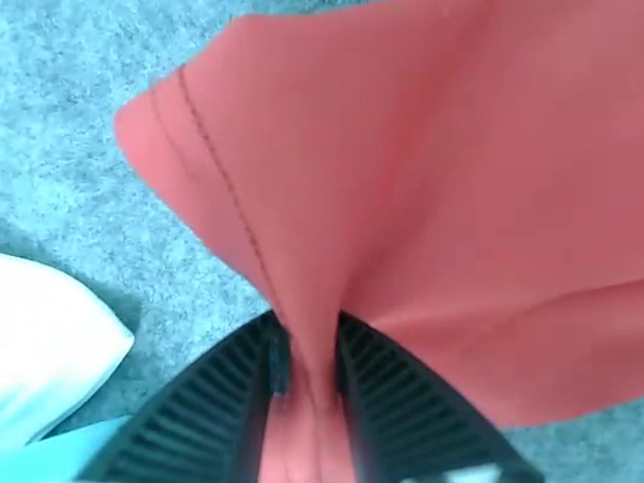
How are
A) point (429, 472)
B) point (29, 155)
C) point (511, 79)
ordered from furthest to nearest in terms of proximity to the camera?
point (29, 155), point (511, 79), point (429, 472)

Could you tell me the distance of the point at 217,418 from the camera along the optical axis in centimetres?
9.4

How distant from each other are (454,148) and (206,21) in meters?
0.078

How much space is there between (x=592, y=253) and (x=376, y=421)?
0.097 m

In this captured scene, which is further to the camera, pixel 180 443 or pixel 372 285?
pixel 372 285

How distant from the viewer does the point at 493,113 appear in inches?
5.78

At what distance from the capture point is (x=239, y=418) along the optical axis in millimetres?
95

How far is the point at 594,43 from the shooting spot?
0.455ft

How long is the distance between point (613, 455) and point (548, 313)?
0.267ft

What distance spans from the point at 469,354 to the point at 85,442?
4.87 inches

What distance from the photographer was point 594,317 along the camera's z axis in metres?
0.164

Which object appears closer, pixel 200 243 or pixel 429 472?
pixel 429 472

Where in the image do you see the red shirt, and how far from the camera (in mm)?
(497, 177), 152 mm

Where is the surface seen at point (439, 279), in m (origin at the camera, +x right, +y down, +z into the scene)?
(0.035, 0.011, 0.161)

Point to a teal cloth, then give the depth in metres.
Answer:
[24, 470], 0.169 metres

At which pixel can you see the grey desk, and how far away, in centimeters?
(62, 34), 15.6 centimeters

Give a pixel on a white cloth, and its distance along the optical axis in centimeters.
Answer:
[12,337], 18.1 centimeters

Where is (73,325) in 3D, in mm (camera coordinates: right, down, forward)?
(-80, 27, 180)

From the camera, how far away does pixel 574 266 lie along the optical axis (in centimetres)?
15.8

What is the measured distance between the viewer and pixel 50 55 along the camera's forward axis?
15.8 centimetres

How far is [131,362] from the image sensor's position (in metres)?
0.194
